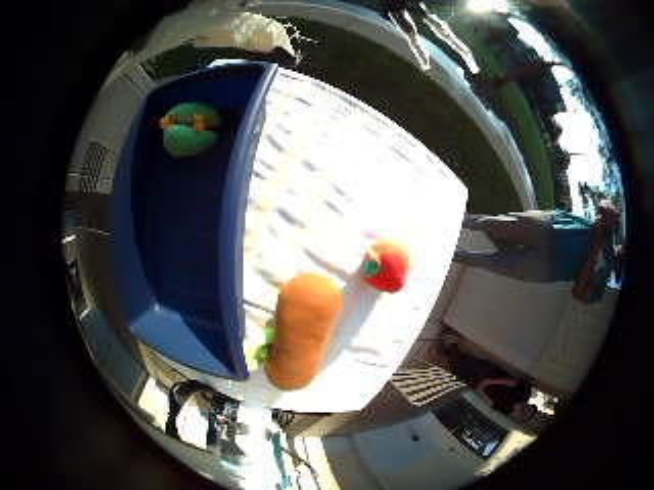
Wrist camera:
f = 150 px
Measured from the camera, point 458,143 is 1.36 m away.
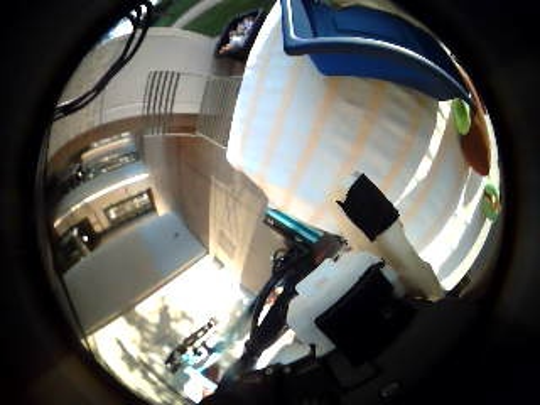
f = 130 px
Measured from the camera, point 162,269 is 2.16 m away.
